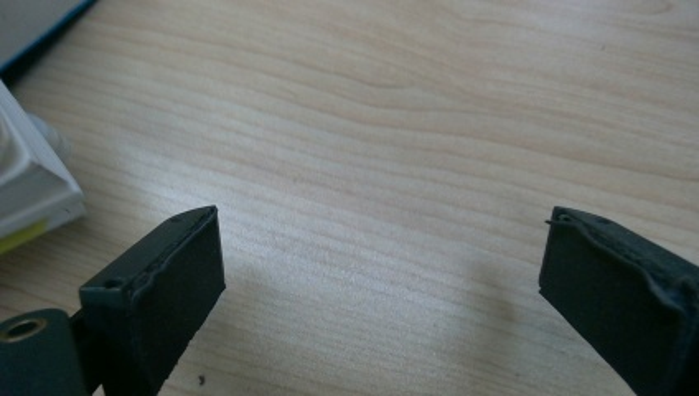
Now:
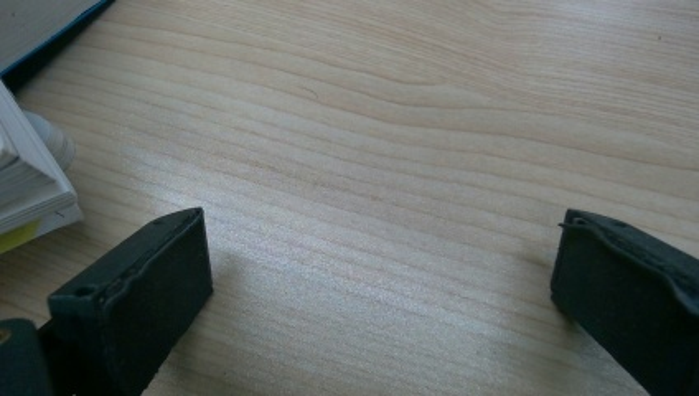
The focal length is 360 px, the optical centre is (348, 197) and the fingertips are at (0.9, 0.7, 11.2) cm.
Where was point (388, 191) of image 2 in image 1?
[360, 186]
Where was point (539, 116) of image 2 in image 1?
[495, 118]
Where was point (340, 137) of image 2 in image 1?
[317, 137]
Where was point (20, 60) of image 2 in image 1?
[14, 58]
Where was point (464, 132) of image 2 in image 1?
[428, 133]
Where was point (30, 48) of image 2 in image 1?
[20, 48]
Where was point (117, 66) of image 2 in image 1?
[105, 66]
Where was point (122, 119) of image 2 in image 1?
[113, 118]
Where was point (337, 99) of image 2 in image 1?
[315, 101]
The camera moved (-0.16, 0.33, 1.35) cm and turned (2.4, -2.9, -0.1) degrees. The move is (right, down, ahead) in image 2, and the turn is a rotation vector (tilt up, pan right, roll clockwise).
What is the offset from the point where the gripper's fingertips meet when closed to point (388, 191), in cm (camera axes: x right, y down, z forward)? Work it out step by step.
Match in image 1: (360, 186)
Lens distortion: small, but the shift is too small to rely on once the turn is undone
Estimated depth ≈ 10.9 cm
Right of the camera = (x - centre x) * depth / focal length = (388 - 348) * 10.9 / 360 = 1.2 cm
Down from the camera = (y - centre y) * depth / focal length = (191 - 197) * 10.9 / 360 = -0.2 cm
From the fingertips = (right, down, depth) - fingertips = (1.2, -0.2, 10.9) - (0.9, 0.7, 11.2) = (0.3, -0.9, -0.3) cm
Between the fingers? yes
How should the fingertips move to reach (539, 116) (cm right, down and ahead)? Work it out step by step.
Match in image 1: (495, 118)
Lens distortion: small
With the camera's turn undone = (495, 118) rotated by (-2.4, 2.9, 0.1) degrees = (516, 132)
Shift in x = 516 - 539 = -23 px
Pixels from centre = 516 - 348 = 168 px
Depth = (focal length * move right - pixels from centre * move ahead) / shift = (360 * (-0.16) - 168 * 1.35) / (-23) = (-57.6 - 226.8) / (-23) = -284.4 / (-23) = 12.4 cm
Right of the camera = (x - centre x) * depth / focal length = (539 - 348) * 12.4 / 360 = 6.6 cm
Down from the camera = (y - centre y) * depth / focal length = (116 - 197) * 12.4 / 360 = -2.8 cm
From the fingertips = (right, down, depth) - fingertips = (6.6, -2.8, 12.4) - (0.9, 0.7, 11.2) = (5.7, -3.5, 1.2) cm
Between the fingers? no
